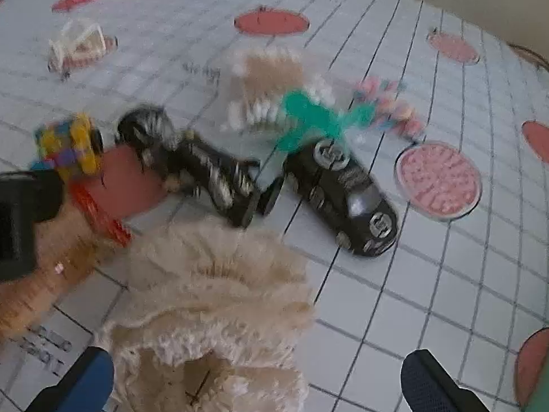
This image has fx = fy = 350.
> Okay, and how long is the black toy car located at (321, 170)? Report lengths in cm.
7
